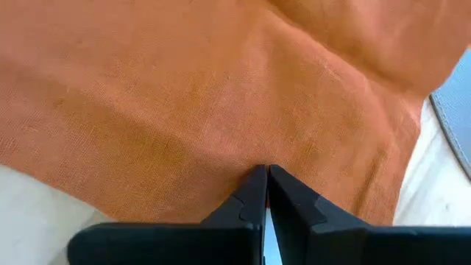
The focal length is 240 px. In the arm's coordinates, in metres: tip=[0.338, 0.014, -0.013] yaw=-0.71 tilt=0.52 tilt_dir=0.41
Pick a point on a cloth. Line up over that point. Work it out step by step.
Cloth: pixel (165, 93)
Going straight down, the gripper lands at: (259, 176)
Offset right in the image ≈ -0.043 m
Offset up in the image ≈ 0.034 m
Image right, in the arm's axes = (cos(yaw), sin(yaw)) = (cos(-0.71), sin(-0.71)) = (0.758, -0.652)
Image up, in the arm's axes = (-sin(yaw), cos(yaw)) = (0.652, 0.758)
Move = offset right · image right + offset up · image up = -0.043 · (0.758, -0.652) + 0.034 · (0.652, 0.758) = (-0.010, 0.054) m
New position = tip + move = (0.338, 0.014) + (-0.010, 0.054) = (0.328, 0.068) m
Distance to move = √((-0.010)² + 0.054²) = 0.055 m
Lined up before the move (within 0.02 m)? 0.055 ≥ 0.02, so no
